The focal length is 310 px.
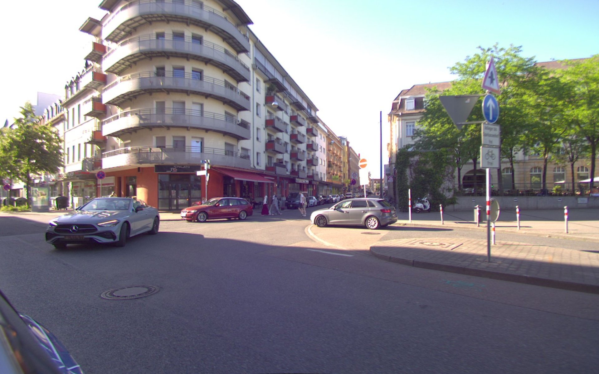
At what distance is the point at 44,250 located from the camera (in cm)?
761

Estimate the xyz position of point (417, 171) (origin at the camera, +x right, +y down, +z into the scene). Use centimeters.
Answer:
(1023, -116, 2595)

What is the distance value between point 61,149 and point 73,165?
433 cm

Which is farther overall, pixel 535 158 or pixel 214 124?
pixel 535 158

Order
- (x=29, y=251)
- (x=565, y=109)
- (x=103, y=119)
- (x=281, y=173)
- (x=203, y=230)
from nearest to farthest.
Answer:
1. (x=29, y=251)
2. (x=203, y=230)
3. (x=565, y=109)
4. (x=103, y=119)
5. (x=281, y=173)

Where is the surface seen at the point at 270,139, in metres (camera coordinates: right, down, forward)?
(-3.15, -5.98, 41.01)

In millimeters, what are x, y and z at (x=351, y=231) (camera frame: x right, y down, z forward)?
(2315, 1824, 12735)

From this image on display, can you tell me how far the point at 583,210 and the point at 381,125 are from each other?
1964 centimetres

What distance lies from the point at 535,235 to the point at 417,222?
516cm

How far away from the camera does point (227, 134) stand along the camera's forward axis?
28.0 metres

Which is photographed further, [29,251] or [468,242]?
[468,242]

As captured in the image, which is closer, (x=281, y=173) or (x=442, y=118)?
(x=442, y=118)

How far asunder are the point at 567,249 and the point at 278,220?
1338 cm

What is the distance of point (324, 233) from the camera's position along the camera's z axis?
12.5 m

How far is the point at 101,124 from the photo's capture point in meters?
32.7

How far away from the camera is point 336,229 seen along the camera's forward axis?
13.6 m

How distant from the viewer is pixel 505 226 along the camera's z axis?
13686 mm

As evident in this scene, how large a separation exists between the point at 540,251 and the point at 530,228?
660cm

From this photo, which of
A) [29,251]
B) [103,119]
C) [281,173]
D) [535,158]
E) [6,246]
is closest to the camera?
[29,251]

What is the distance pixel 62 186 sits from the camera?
4271 centimetres

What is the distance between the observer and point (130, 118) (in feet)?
80.3

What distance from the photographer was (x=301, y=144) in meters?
54.1

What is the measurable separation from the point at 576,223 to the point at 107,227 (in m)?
18.5
